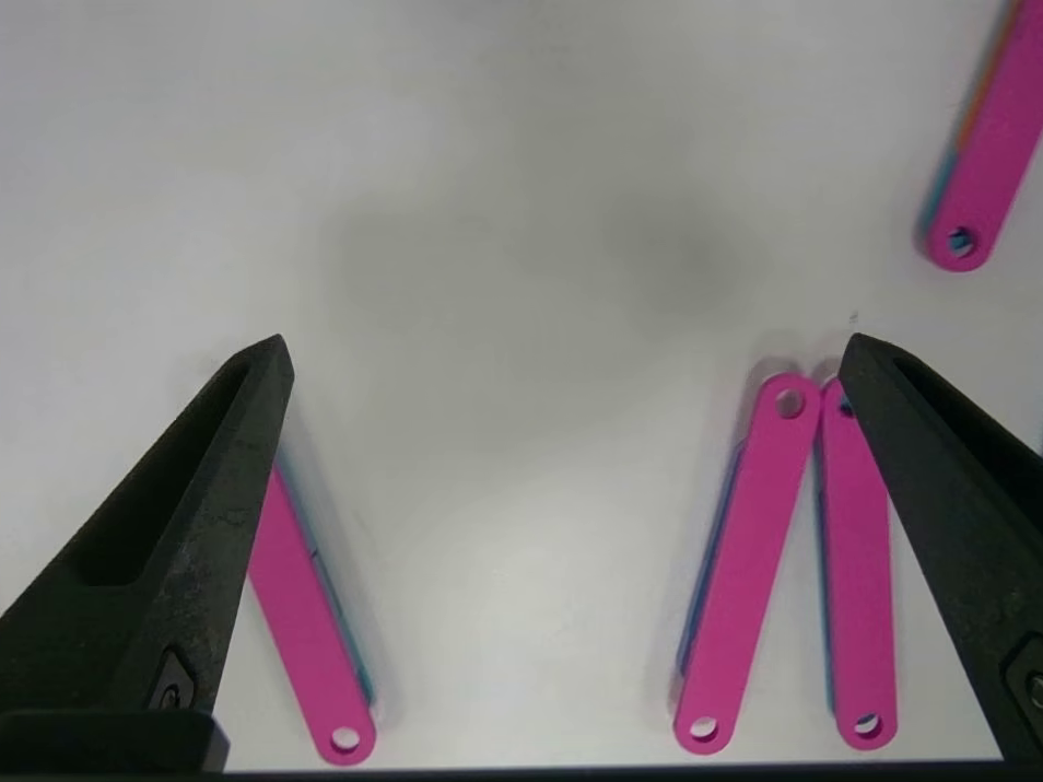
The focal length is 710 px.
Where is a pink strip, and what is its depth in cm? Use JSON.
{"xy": [775, 450], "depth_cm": 21.9}
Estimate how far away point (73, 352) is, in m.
0.218
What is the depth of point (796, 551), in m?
0.235
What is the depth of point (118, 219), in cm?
21.3
